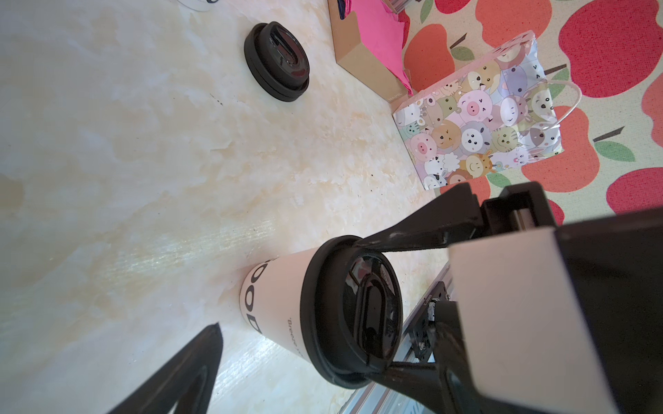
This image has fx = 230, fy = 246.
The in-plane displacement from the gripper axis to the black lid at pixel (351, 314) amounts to 1.6 cm to the right and 2.7 cm down.
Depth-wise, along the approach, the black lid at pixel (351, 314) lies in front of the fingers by 3.2 cm.
